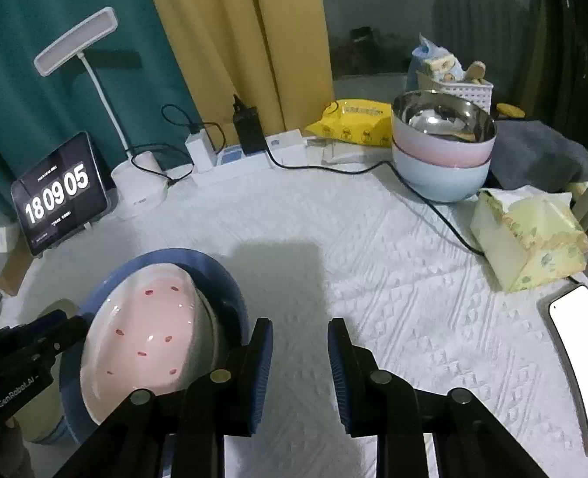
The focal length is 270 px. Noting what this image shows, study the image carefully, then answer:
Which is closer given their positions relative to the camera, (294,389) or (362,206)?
(294,389)

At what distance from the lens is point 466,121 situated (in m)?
0.24

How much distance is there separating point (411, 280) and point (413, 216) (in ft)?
0.29

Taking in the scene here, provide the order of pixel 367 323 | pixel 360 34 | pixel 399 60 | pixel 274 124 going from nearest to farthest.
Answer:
pixel 367 323 < pixel 274 124 < pixel 360 34 < pixel 399 60

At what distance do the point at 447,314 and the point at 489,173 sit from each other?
0.19m

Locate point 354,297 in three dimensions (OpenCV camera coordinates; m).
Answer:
(0.052, 0.050, 0.226)

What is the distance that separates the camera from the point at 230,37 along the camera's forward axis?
0.32m

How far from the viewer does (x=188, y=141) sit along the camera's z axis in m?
0.37

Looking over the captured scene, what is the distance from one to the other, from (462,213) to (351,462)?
27.2 cm

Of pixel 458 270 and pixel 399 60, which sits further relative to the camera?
pixel 399 60

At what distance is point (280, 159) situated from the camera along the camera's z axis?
402mm

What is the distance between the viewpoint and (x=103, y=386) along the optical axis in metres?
0.13

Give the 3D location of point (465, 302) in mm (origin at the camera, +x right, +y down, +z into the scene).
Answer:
(148, 53, 193)

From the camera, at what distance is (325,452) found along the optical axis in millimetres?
141

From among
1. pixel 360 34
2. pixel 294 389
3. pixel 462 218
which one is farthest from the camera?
pixel 360 34

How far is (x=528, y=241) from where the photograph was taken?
0.15 metres

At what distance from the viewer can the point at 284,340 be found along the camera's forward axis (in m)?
0.21

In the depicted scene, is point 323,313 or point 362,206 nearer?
point 323,313

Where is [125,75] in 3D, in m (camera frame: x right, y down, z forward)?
(-0.301, -0.297, 0.344)

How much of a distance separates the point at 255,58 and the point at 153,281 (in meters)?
0.36

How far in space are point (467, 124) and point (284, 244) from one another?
250 mm

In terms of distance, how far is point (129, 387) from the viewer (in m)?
0.14

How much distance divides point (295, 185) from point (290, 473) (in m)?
0.33
